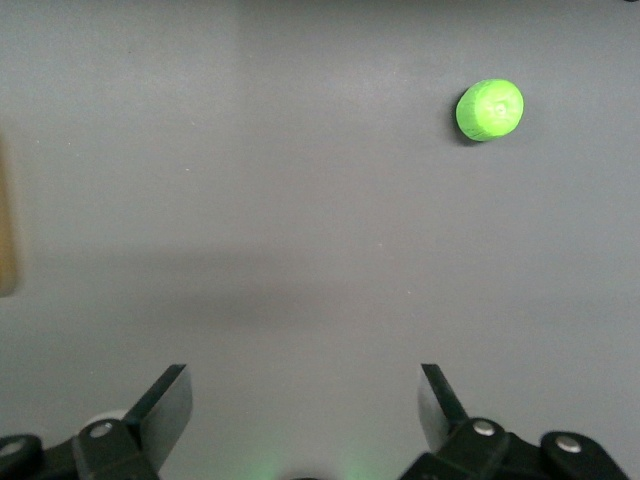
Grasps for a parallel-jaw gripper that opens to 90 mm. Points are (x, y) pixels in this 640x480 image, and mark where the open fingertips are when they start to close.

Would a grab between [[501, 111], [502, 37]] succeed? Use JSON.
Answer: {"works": false, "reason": "finger_hits_object"}

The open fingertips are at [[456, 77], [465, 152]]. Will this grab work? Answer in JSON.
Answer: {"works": false, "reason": "slips"}

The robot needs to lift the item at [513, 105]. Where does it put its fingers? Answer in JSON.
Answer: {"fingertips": [[483, 72], [490, 147]]}

